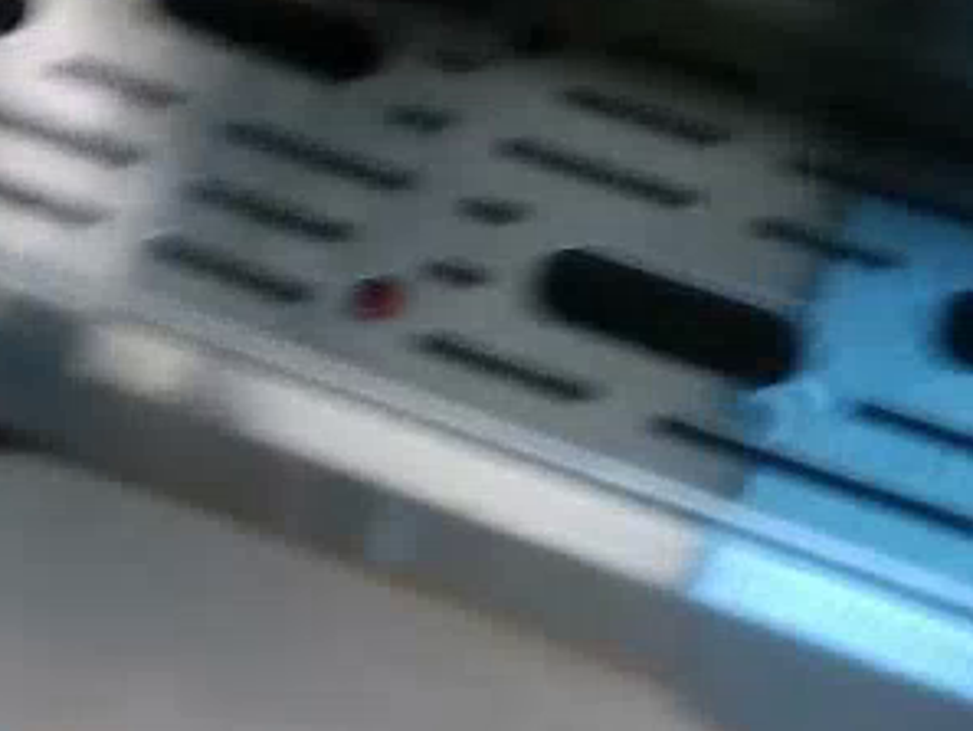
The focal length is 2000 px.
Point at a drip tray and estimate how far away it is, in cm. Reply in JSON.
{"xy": [732, 391], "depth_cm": 37.4}
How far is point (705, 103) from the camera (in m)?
0.408
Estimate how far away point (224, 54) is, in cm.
42.4
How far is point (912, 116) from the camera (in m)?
0.401
